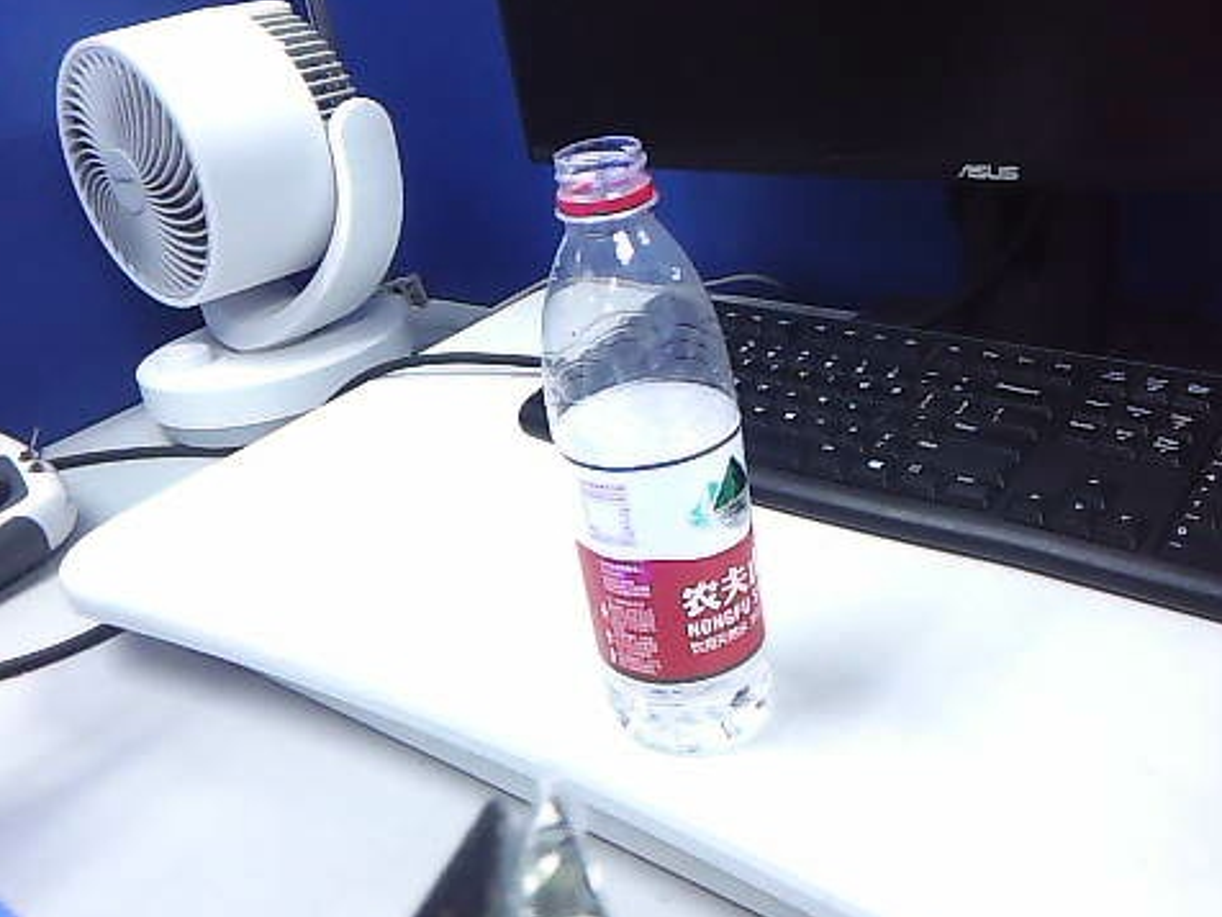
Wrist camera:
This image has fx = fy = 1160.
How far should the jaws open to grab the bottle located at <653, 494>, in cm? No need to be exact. I'd estimate 6cm.
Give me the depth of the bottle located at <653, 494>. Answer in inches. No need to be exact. 15in.
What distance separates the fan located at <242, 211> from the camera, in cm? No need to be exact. The fan located at <242, 211> sits about 78cm away.
